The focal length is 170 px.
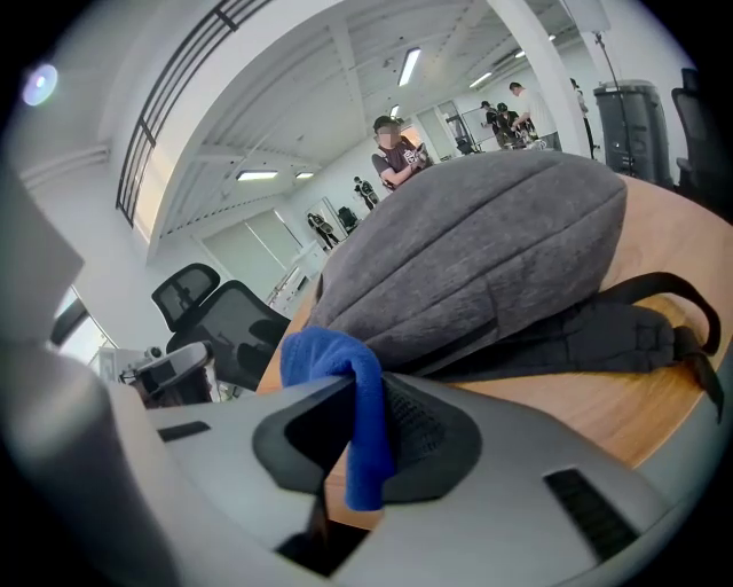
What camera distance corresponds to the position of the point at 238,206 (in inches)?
148.21

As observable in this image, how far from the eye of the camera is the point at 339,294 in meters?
0.178

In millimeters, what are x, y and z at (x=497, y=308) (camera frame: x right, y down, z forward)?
(83, 14, 95)

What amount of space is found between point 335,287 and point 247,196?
5205 mm

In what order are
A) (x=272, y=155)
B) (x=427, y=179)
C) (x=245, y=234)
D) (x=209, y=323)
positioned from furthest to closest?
(x=245, y=234) > (x=272, y=155) > (x=209, y=323) > (x=427, y=179)

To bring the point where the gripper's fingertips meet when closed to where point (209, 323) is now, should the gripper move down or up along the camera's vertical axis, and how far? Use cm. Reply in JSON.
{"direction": "down", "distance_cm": 10.2}

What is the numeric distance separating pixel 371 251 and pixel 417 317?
0.276 feet

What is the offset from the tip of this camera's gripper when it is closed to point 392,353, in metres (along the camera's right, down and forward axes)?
(0.025, -0.005, 0.014)

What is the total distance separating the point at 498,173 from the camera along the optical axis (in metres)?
0.103

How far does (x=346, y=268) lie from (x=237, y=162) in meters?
3.466

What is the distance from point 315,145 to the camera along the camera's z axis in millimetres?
3435

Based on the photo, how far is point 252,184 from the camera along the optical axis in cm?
322.3

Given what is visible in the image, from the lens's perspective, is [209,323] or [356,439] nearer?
[356,439]

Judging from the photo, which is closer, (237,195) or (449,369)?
(449,369)

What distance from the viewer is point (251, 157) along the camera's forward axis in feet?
7.295

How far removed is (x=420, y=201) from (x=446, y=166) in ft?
0.227

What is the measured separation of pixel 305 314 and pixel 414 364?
1.419ft

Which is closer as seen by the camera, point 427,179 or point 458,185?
point 458,185

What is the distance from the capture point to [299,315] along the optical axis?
514 millimetres

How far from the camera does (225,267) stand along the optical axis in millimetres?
3073

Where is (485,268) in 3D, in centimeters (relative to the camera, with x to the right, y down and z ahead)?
(7.2, -1.1, 9.5)

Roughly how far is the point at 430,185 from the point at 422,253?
9.4 cm

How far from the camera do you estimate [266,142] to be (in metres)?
2.222

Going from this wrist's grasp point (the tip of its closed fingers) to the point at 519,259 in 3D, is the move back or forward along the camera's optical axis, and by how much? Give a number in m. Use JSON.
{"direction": "back", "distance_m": 0.022}

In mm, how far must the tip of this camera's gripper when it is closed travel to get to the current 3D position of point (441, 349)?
60

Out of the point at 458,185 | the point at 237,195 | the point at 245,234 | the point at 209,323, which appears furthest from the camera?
the point at 245,234

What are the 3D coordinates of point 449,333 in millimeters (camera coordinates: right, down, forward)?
(54, 30, 106)
